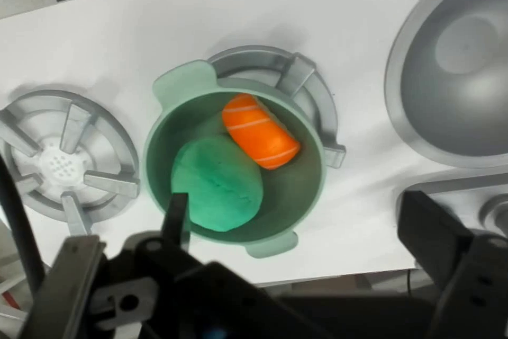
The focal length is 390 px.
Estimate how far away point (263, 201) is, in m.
0.29
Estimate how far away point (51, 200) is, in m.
0.36
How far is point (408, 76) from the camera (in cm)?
28.6
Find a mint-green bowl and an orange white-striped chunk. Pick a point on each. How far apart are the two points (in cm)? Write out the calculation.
Mint-green bowl: at (285, 197), depth ≈ 28.2 cm
Orange white-striped chunk: at (262, 134), depth ≈ 24.8 cm
Difference in the image plane ≈ 4.8 cm
Depth difference = 28.2 − 24.8 = 3.4 cm
Straight-line distance = √(difference in the image plane² + depth difference²) = √(4.8² + 3.4²) = 5.9 cm
